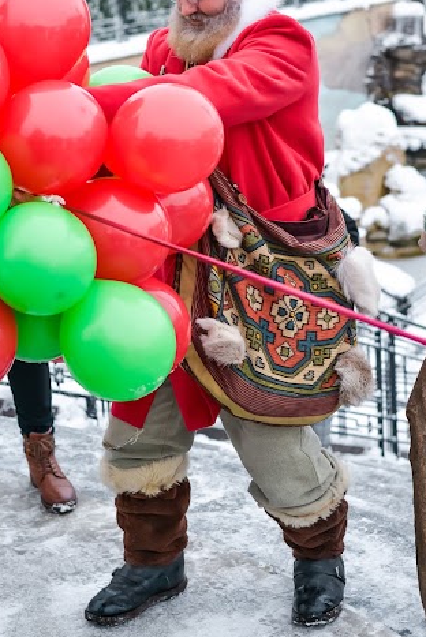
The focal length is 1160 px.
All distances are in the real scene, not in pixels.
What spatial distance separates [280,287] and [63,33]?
2.22 feet

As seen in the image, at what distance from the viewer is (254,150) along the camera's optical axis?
284cm

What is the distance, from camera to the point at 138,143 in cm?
234

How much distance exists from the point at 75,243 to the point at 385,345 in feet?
14.6

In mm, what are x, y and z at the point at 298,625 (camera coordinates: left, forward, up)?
(-220, 3025, -789)

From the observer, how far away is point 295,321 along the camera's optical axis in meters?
2.88

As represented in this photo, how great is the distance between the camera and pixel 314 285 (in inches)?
113

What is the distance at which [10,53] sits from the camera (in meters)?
2.32

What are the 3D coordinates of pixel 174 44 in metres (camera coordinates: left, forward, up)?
(0.10, 2.93, 0.70)

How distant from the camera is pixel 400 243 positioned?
49.5 feet

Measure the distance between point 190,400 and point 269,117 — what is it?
74cm

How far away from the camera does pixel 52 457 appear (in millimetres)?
3896

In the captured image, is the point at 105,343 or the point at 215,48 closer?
the point at 105,343

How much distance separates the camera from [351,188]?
15.8 m

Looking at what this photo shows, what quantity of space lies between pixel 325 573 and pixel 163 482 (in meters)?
0.49

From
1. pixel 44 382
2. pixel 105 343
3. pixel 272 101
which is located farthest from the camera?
pixel 44 382

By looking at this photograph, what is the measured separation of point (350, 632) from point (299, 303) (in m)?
0.86

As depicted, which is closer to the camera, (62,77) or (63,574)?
(62,77)

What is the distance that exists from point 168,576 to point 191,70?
4.55 ft

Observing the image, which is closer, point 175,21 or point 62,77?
point 62,77

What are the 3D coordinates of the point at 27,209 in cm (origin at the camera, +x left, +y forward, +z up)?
(35, 222, 21)

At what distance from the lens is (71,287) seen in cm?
220

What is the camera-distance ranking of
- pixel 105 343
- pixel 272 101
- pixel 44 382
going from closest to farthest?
pixel 105 343 < pixel 272 101 < pixel 44 382
